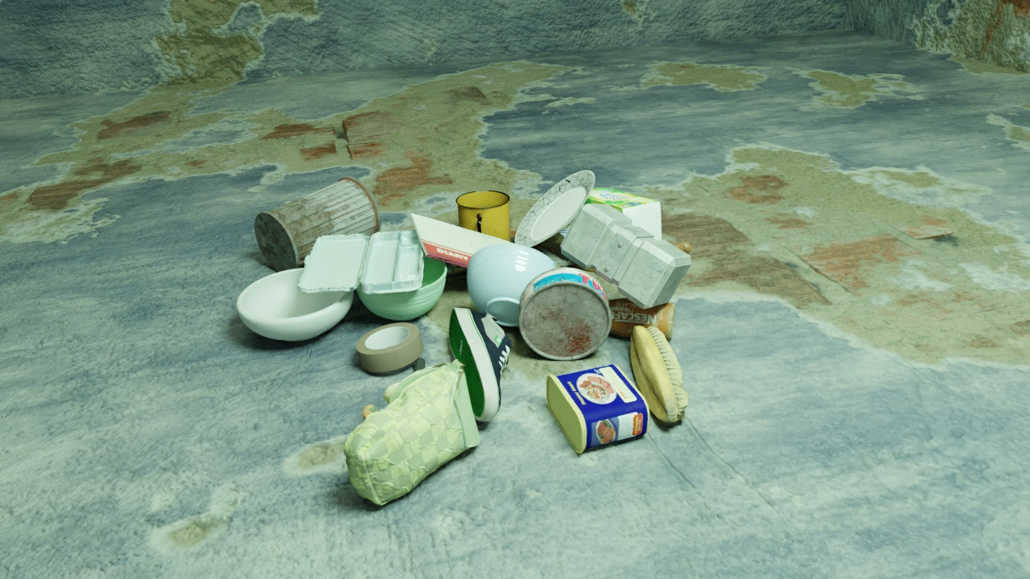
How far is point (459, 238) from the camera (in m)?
1.250
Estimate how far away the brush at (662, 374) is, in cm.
98.6
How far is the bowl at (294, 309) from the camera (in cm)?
115.6
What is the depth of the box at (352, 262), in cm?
117.1
